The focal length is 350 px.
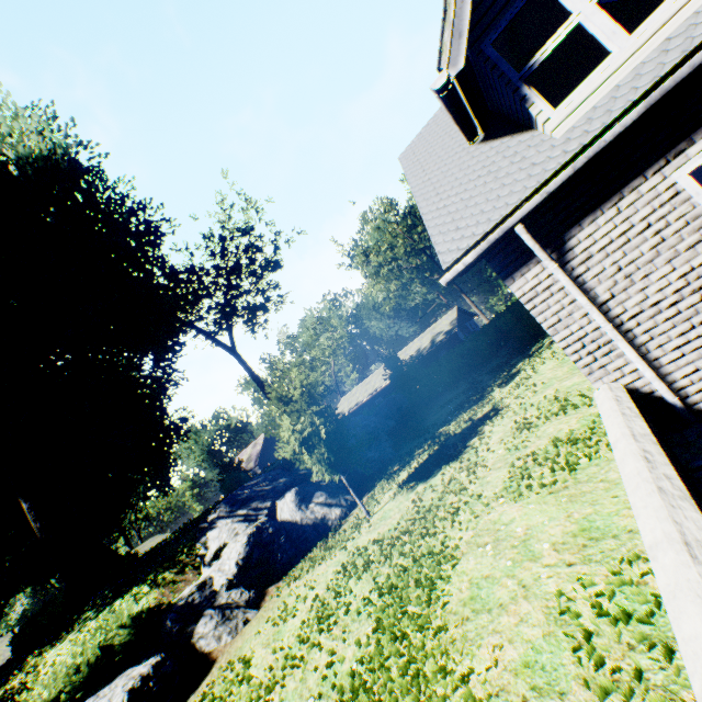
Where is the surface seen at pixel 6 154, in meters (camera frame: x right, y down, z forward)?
(-16.54, -9.44, 16.83)

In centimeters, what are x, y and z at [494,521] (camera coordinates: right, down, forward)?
(223, 265, 546)

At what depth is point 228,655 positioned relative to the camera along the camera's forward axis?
26.1 feet

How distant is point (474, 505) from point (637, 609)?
12.5 feet

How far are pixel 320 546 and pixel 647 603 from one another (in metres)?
9.47

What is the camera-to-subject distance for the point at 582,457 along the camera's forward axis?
532cm

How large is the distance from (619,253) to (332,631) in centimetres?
708

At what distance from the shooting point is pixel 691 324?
425 centimetres

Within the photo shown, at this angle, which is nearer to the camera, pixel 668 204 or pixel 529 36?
pixel 668 204

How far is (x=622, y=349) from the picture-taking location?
4539mm

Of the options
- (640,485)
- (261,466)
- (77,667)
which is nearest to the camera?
(640,485)

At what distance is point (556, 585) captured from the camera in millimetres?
3486

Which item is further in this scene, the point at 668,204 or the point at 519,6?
the point at 519,6

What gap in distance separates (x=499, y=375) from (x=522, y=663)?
15.3 meters

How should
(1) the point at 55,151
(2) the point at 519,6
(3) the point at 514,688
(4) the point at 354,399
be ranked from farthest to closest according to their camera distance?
(4) the point at 354,399, (1) the point at 55,151, (2) the point at 519,6, (3) the point at 514,688

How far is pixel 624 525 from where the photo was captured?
3611 mm

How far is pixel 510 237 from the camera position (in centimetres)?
501

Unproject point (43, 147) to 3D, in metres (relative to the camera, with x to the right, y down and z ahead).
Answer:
(-15.60, -10.32, 17.80)

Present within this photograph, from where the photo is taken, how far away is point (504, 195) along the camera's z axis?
5.02m

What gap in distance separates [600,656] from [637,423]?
6.65 feet

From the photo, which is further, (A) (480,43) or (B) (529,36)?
(B) (529,36)

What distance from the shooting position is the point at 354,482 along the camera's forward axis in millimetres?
14859

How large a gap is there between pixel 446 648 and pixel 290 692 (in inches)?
114
